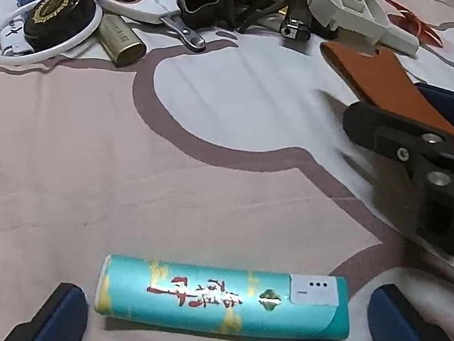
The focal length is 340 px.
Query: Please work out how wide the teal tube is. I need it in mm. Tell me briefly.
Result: Around 20 mm, I'd say.
